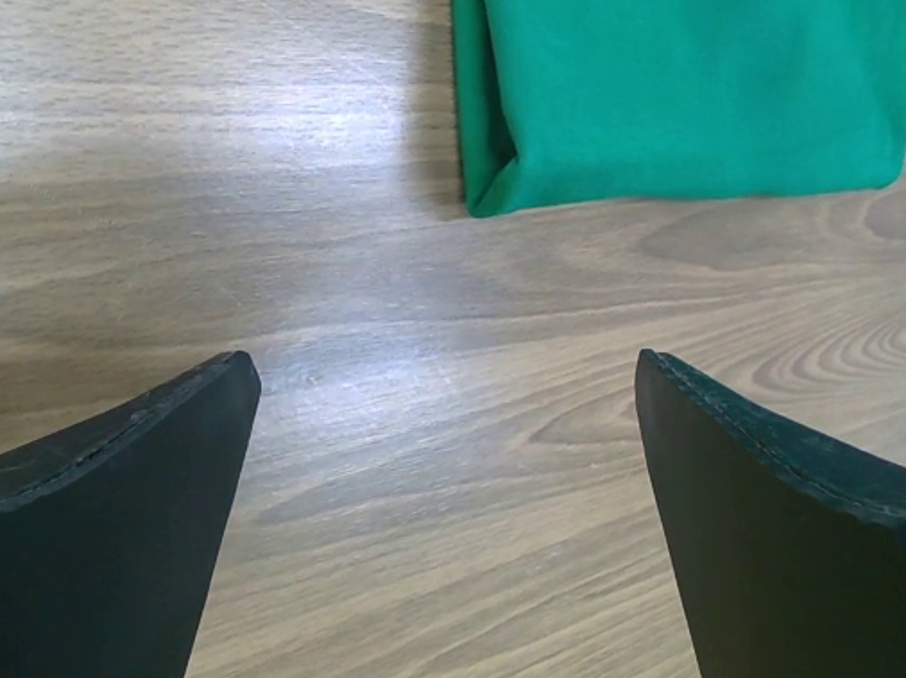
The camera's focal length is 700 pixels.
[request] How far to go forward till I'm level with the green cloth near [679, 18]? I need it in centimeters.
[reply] Approx. 15.8 cm
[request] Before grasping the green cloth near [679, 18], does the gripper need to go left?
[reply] No
